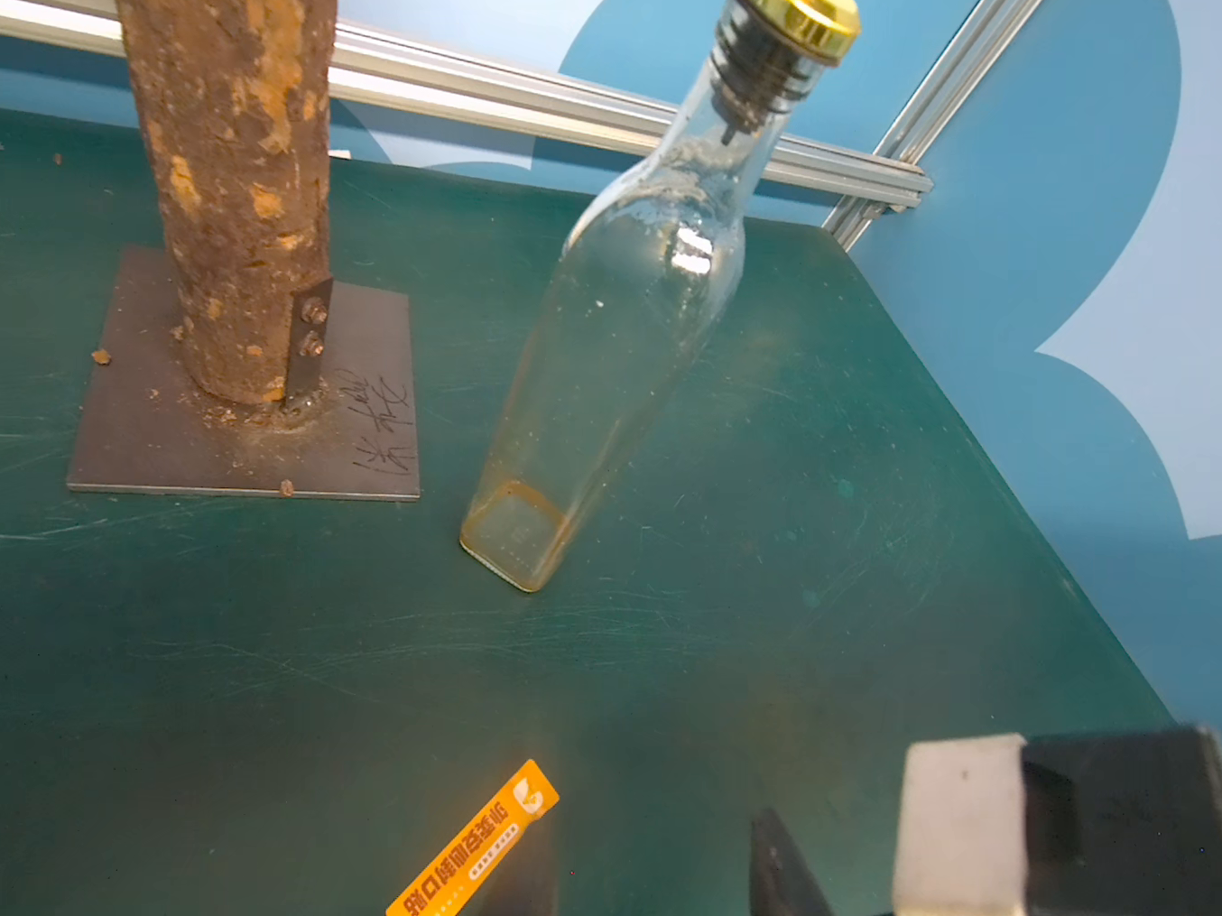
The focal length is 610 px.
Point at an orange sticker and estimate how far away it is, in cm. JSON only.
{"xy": [473, 855], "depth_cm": 25.1}
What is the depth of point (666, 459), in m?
0.408
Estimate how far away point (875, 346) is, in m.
0.614
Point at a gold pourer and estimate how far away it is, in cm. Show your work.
Location: (798, 4)
Edge pixels: (740, 10), (860, 25)
Size in pixels = √((860 - 740)² + (25 - 10)²) = 121 px
Real size ≈ 3.0 cm
Distance from the camera = focal length × real size / size in pixels = 610 × 3.0 / 121 = 15.1 cm
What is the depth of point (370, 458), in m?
0.314
